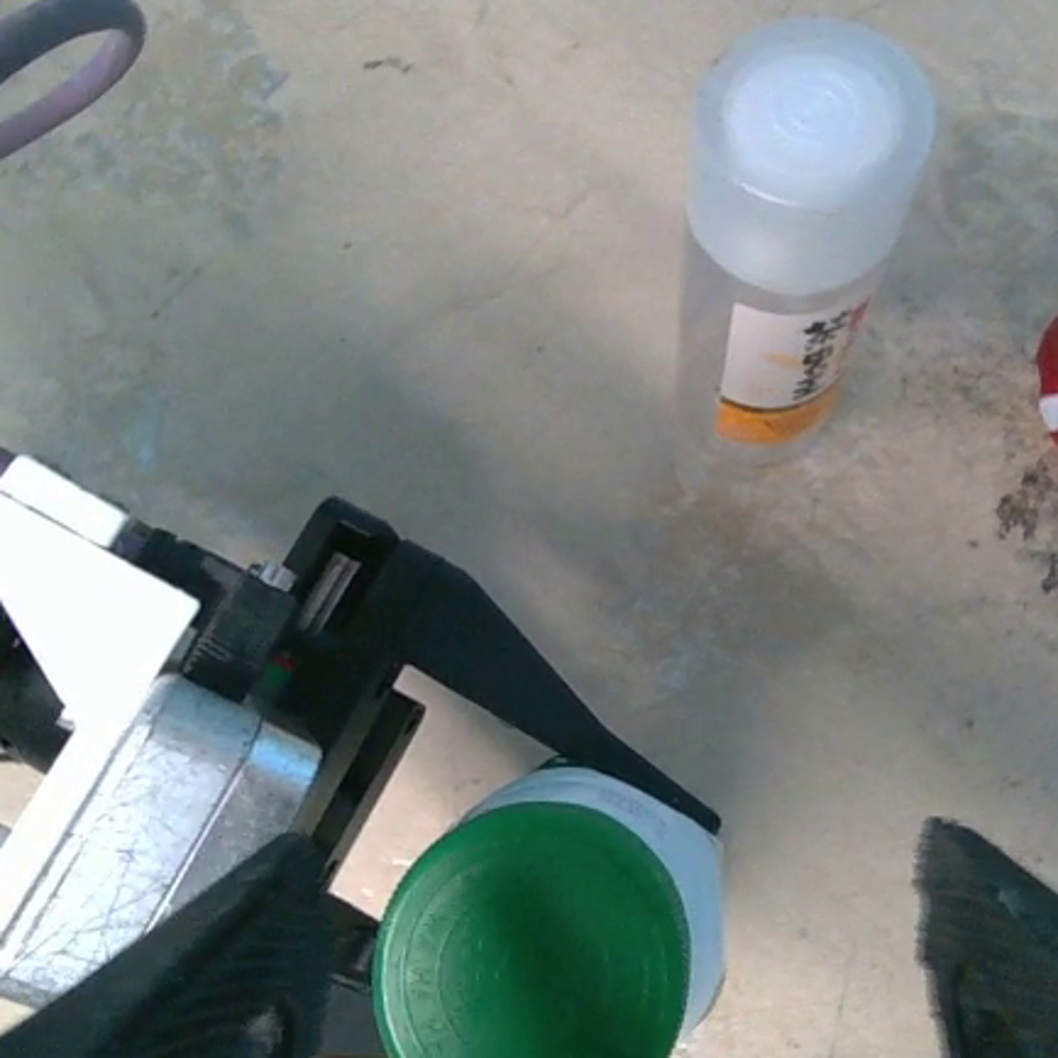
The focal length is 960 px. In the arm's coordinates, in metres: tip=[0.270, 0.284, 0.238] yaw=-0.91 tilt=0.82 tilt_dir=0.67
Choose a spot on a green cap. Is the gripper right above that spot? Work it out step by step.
Green cap: pixel (536, 937)
Spot straight below the gripper: (627, 881)
Error right in the image ≈ -0.011 m
Error up in the image ≈ -0.006 m
Image right, in the arm's axes = (cos(yaw), sin(yaw)) = (cos(-0.91), sin(-0.91)) = (0.614, -0.790)
Image up, in the arm's axes = (-sin(yaw), cos(yaw)) = (0.790, 0.614)
Move = error right × image right + error up × image up = -0.011 × (0.614, -0.790) + (-0.006) × (0.790, 0.614) = (-0.011, 0.005) m
Target = tip + move = (0.270, 0.284) + (-0.011, 0.005) = (0.259, 0.289) m
Distance to move = √((-0.011)² + 0.005²) = 0.012 m
Lined up (within 0.02 m)? 0.012 < 0.02, so yes
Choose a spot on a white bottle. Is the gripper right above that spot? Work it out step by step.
White bottle: pixel (817, 108)
Spot straight below the gripper: (627, 881)
Error right in the image ≈ 0.045 m
Error up in the image ≈ 0.170 m
Image right, in the arm's axes = (cos(yaw), sin(yaw)) = (cos(-0.91), sin(-0.91)) = (0.614, -0.790)
Image up, in the arm's axes = (-sin(yaw), cos(yaw)) = (0.790, 0.614)
Move = error right × image right + error up × image up = 0.045 × (0.614, -0.790) + 0.170 × (0.790, 0.614) = (0.162, 0.069) m
Target = tip + move = (0.270, 0.284) + (0.162, 0.069) = (0.432, 0.353) m
Distance to move = √(0.162² + 0.069²) = 0.176 m
Lined up (within 0.02 m)? 0.176 ≥ 0.02, so no
